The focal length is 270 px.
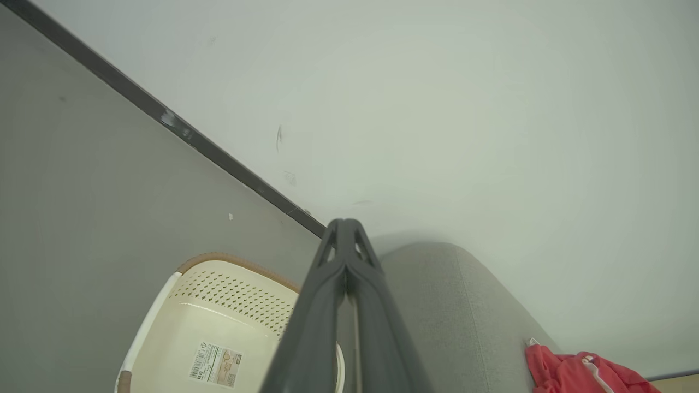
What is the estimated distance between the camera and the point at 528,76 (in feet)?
1.406

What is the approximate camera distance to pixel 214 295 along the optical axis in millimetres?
432

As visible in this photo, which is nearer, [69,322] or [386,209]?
[69,322]

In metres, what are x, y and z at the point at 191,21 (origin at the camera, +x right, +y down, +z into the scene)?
(-0.262, -0.279, 0.432)

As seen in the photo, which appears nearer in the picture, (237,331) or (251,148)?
(237,331)

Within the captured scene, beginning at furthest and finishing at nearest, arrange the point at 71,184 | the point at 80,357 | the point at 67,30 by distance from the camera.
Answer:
the point at 67,30
the point at 71,184
the point at 80,357

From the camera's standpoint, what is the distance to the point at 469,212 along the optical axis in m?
0.640

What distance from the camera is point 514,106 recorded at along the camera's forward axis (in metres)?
0.465

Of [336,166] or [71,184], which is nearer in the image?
[71,184]

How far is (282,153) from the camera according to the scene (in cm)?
59.1

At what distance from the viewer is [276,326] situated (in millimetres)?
486

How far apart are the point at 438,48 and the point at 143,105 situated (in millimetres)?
572

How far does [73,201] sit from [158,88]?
0.855ft

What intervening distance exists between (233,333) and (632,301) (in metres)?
1.145

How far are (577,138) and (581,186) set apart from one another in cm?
13.0

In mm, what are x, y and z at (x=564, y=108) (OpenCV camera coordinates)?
(373, -139, 452)

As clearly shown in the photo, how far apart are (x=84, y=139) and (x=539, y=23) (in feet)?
2.427

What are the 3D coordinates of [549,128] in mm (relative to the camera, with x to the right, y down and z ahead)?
(365, -110, 479)

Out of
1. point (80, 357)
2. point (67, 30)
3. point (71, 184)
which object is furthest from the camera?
point (67, 30)

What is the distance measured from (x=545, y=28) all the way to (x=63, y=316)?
30.28 inches

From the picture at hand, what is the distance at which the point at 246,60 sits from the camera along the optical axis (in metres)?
0.467

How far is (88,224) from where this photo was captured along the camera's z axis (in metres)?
0.380

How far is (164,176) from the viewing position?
50.2cm
